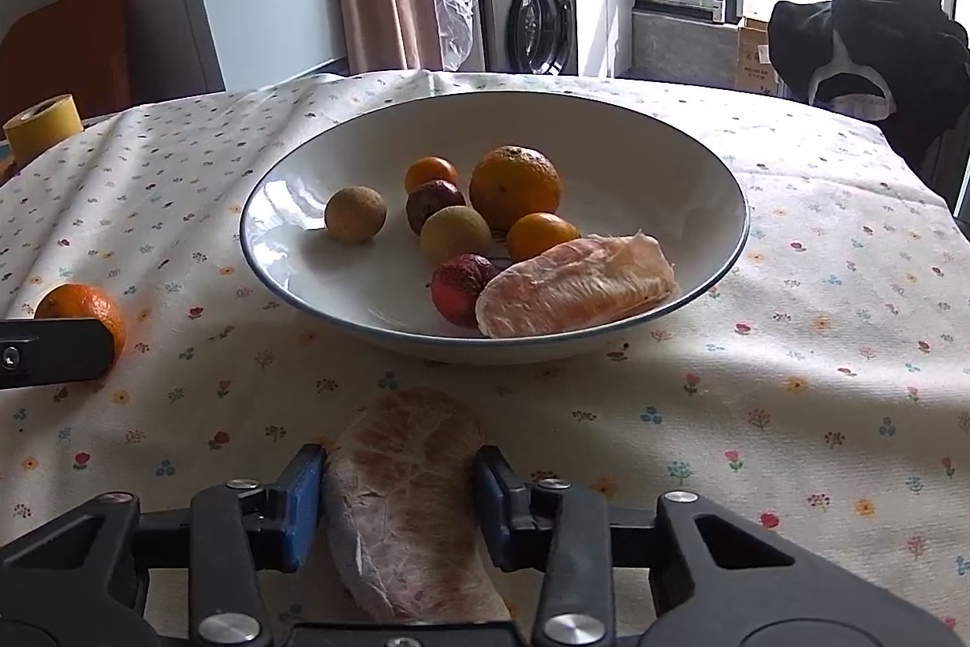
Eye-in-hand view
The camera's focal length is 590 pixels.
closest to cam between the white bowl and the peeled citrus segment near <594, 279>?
The peeled citrus segment.

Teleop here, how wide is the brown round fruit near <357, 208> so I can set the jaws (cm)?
Approximately 2.7 cm.

